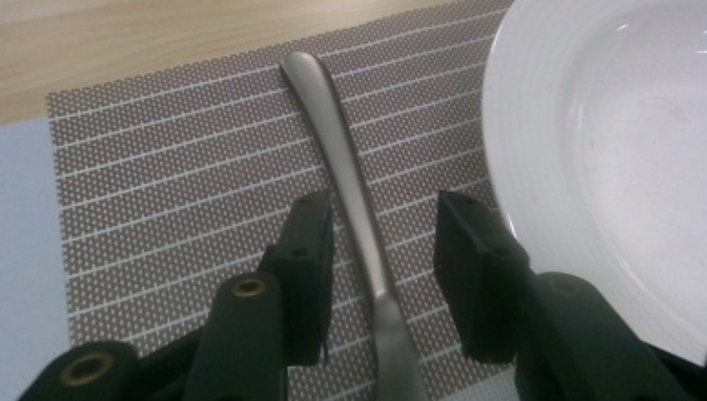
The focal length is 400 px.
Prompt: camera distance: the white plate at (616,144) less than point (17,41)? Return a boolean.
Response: True

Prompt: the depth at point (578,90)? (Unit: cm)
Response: Somewhere near 14.6 centimeters.

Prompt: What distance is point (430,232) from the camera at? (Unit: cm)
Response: Roughly 14.2 centimeters from the viewpoint.

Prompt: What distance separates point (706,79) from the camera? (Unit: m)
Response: Close to 0.167 meters.

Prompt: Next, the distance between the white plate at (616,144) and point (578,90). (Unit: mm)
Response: About 28 millimeters.

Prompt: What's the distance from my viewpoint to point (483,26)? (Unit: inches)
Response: It's roughly 7.1 inches from the lens.

